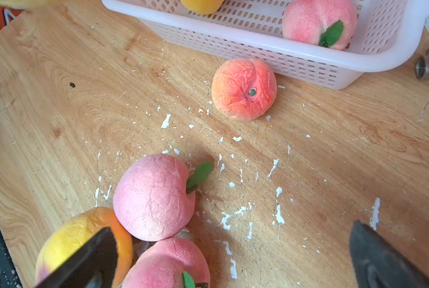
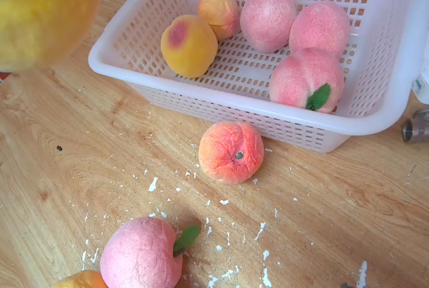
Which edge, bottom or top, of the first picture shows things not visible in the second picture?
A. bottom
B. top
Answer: A
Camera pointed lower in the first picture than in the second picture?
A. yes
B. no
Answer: A
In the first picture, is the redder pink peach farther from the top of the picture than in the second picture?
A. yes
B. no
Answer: B
